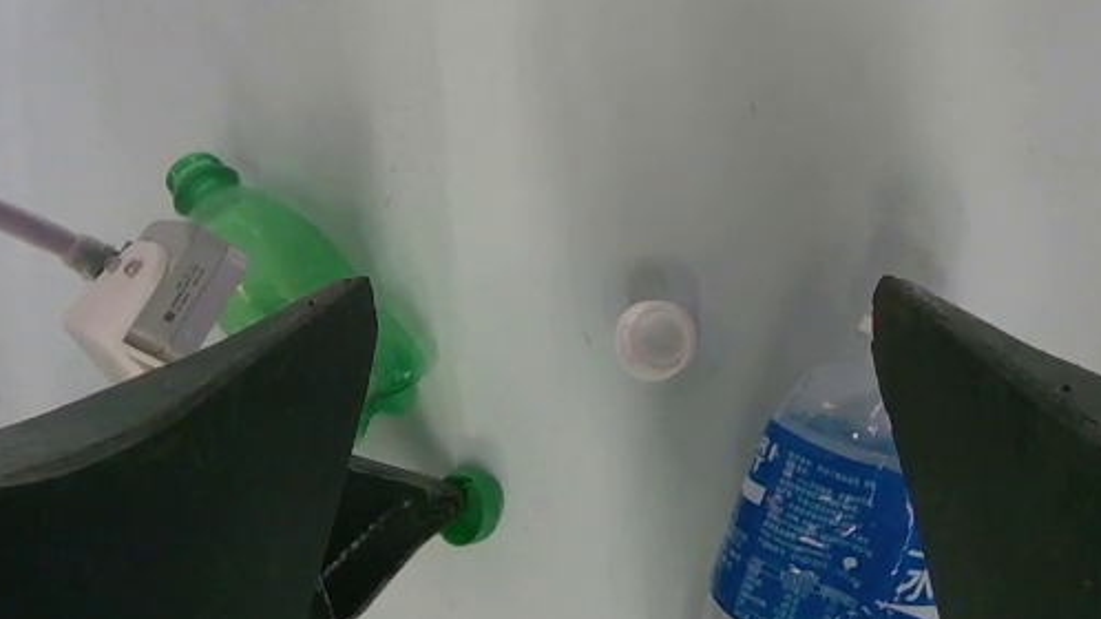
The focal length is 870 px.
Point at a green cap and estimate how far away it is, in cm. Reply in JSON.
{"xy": [197, 173], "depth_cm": 40.9}
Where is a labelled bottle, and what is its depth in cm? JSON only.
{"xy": [821, 611], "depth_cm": 26.7}
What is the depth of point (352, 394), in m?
0.137
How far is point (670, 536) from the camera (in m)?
0.343
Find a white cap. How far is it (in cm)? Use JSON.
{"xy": [653, 328], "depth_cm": 34.2}
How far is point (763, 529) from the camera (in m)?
0.275
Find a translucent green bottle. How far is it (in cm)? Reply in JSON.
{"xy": [295, 257], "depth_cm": 37.4}
